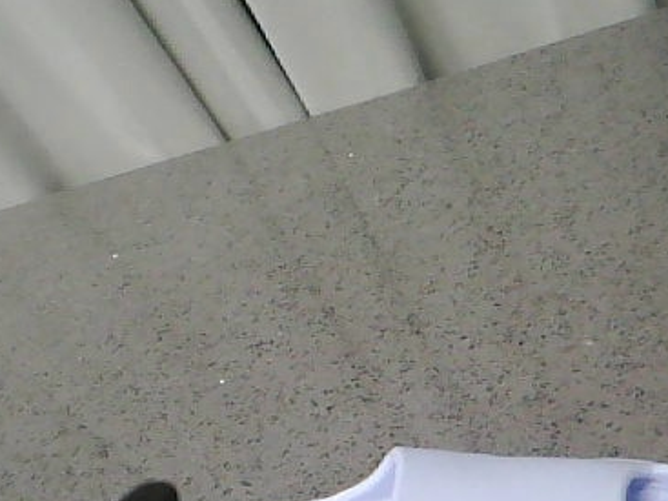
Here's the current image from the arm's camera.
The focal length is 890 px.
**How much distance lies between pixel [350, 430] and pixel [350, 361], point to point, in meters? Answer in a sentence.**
Taking depth into account, pixel [350, 430] and pixel [350, 361] are 0.047 meters apart.

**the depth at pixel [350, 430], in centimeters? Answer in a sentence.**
In this image, the depth of pixel [350, 430] is roughly 41.7 centimeters.

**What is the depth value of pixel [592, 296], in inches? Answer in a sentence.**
The depth of pixel [592, 296] is 16.2 inches.

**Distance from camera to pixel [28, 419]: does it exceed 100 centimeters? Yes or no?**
no

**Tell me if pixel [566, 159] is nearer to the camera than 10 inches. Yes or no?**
no

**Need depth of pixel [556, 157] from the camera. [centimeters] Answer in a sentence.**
Pixel [556, 157] sits 51.2 centimeters from the camera.

